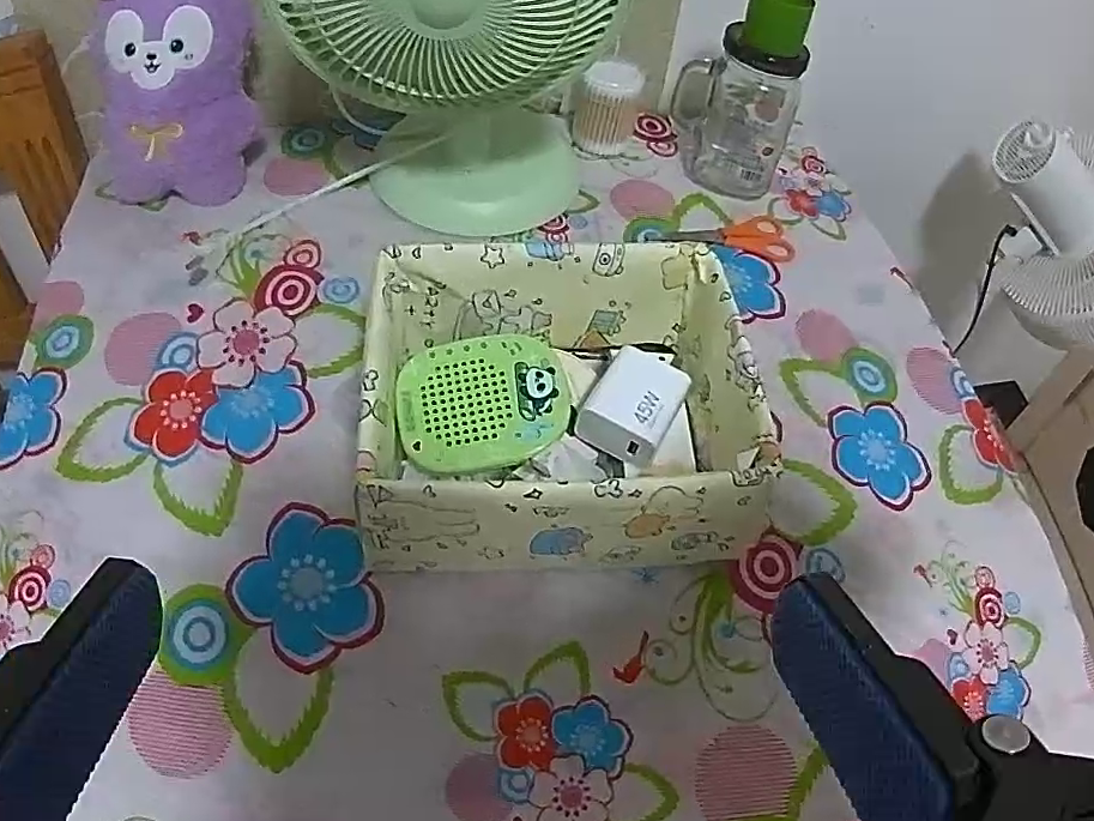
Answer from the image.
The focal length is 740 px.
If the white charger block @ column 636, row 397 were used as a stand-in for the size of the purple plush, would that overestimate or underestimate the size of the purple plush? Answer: underestimate
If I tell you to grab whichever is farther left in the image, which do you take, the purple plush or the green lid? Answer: the purple plush
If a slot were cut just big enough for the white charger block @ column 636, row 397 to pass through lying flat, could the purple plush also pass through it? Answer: no
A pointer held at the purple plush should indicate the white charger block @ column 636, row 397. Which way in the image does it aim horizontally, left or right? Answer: right
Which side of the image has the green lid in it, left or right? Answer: right
